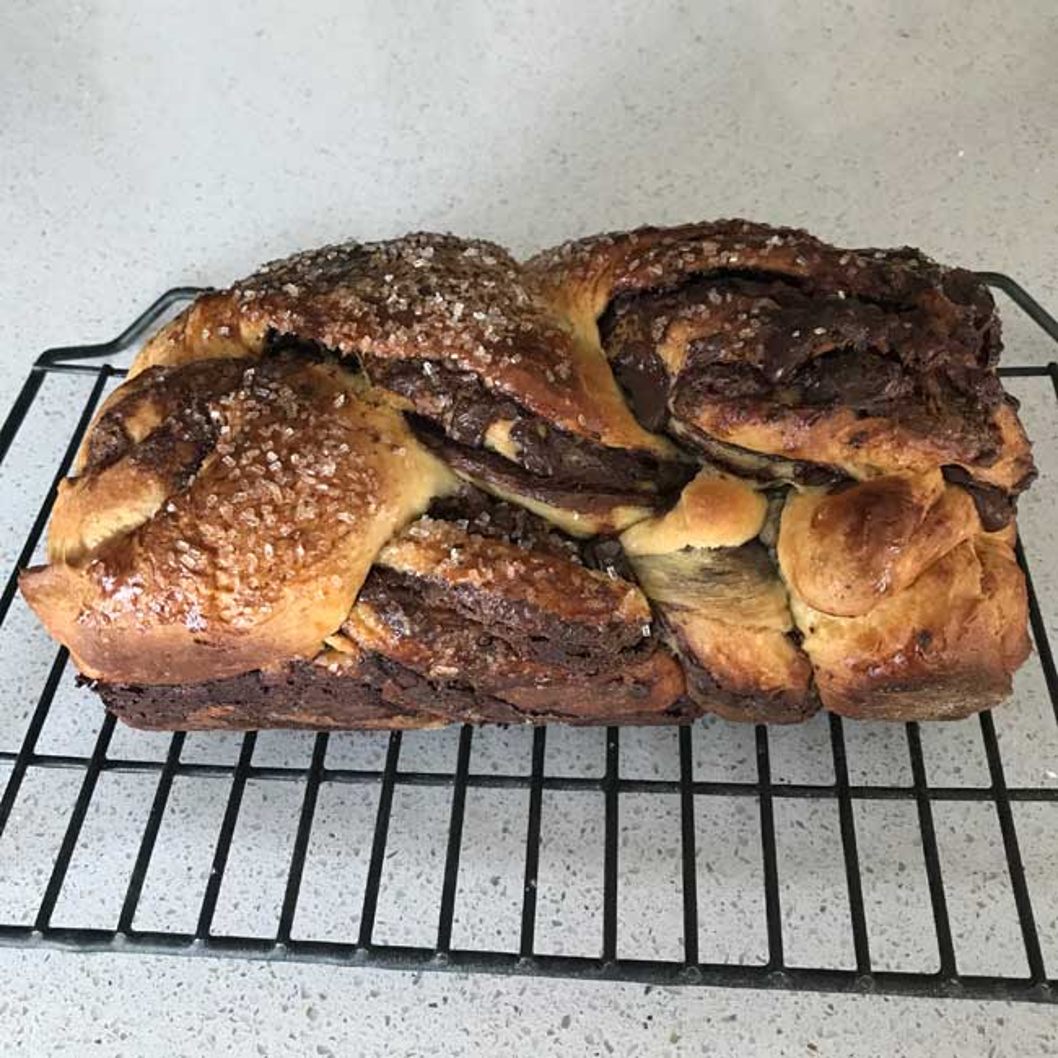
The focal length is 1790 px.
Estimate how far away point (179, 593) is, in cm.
42.6
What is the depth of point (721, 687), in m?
0.446
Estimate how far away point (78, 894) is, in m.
0.485
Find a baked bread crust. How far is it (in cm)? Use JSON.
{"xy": [550, 490], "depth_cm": 43.7}
